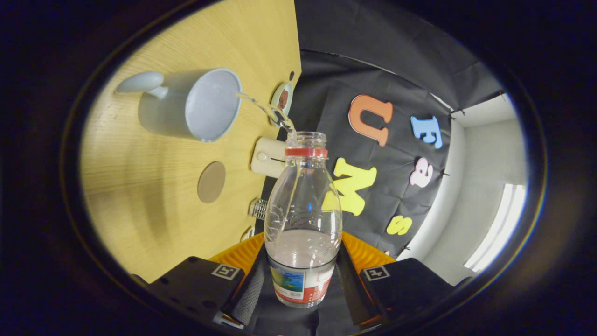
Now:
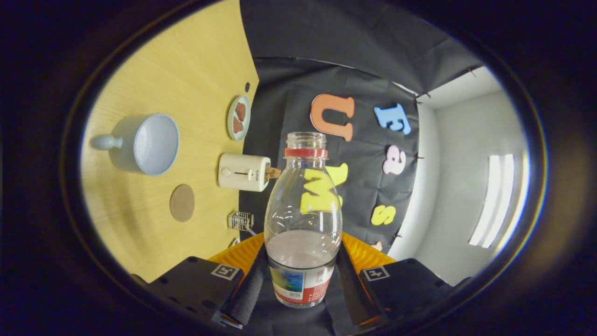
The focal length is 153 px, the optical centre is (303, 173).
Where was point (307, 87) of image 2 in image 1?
[348, 85]
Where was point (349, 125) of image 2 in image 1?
[384, 130]
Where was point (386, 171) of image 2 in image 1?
[412, 182]
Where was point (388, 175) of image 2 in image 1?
[413, 186]
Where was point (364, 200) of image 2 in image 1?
[384, 208]
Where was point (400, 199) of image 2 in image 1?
[418, 213]
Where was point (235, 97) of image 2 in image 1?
[280, 83]
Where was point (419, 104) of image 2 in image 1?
[453, 120]
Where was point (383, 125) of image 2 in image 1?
[417, 135]
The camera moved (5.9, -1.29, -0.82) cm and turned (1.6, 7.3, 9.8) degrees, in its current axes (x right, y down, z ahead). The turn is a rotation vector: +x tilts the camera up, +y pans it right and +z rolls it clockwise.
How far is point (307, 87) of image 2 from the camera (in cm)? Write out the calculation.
In image 1: (348, 85)
Lens distortion: too large to triangulate
Depth by eye: about 81.3 cm
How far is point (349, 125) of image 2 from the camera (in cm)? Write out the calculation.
In image 1: (384, 130)
Lens distortion: too large to triangulate
Depth by eye: about 91.5 cm
